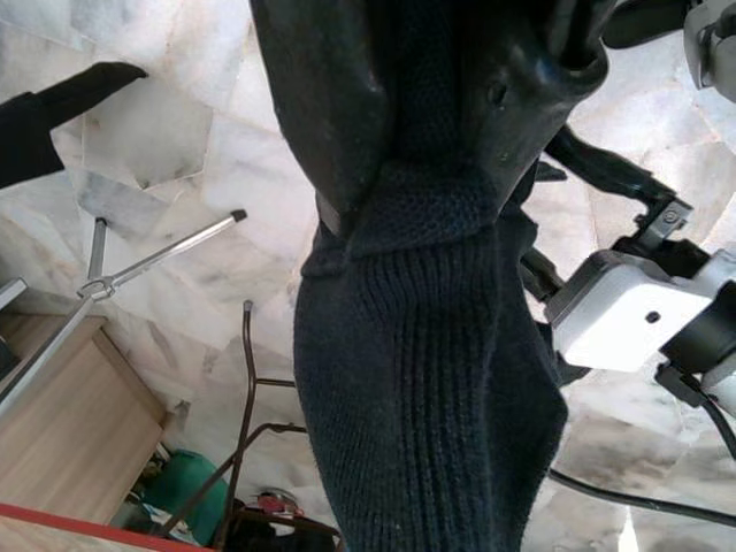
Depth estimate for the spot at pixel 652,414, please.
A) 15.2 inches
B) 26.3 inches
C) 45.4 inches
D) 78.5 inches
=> C) 45.4 inches
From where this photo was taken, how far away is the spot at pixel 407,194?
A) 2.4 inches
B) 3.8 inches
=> A) 2.4 inches
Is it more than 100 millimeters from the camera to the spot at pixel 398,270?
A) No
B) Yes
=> A) No
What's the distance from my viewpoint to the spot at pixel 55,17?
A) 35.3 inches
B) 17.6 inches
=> A) 35.3 inches
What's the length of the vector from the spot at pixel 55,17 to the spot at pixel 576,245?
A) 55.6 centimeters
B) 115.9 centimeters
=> B) 115.9 centimeters
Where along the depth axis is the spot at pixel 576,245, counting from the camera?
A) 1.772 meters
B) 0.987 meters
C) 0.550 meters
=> B) 0.987 meters
